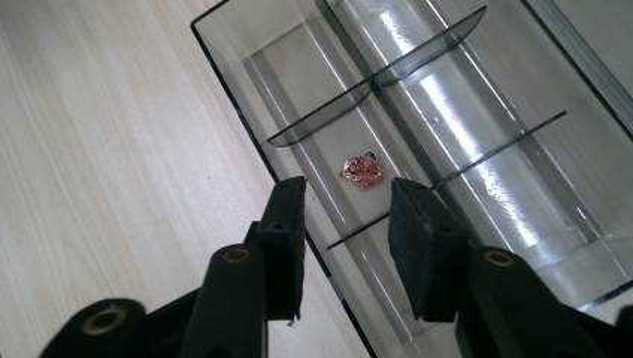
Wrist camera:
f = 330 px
### Straight-line distance, the small pink charm at x=362, y=169 to the spot at x=356, y=249, in m? Leave out the unit.
0.043

### what is distance of the spot at x=220, y=260 to the camera
I need it in m. Leave out the unit.
0.067

### How long would a straight line from the spot at x=520, y=321 to the spot at x=490, y=105 be, in m? Leave out the unit.
0.143

### Tell me the distance between the camera and the spot at x=356, y=249. I need it in m. Leave out the unit.
0.170

### Does the spot at x=520, y=321 appear closer to the camera than the small pink charm at x=362, y=169 in this picture? (Y/N)
Y

### At what distance from the camera does the spot at x=354, y=76 appear, in m? Leave out the unit.
0.180

